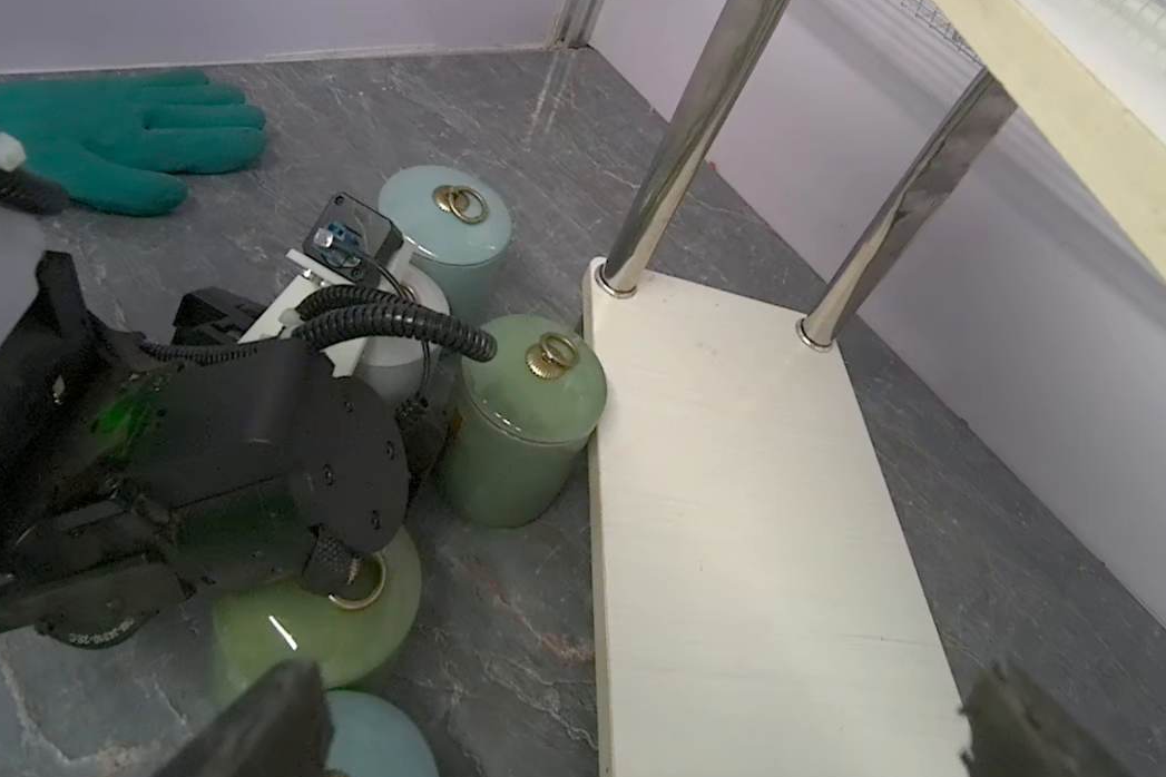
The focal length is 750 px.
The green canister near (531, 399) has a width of 0.067 meters.
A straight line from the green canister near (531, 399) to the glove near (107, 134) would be 0.335 meters long.
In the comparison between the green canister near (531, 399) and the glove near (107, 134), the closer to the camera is the green canister.
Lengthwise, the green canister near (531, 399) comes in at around 0.110 meters.
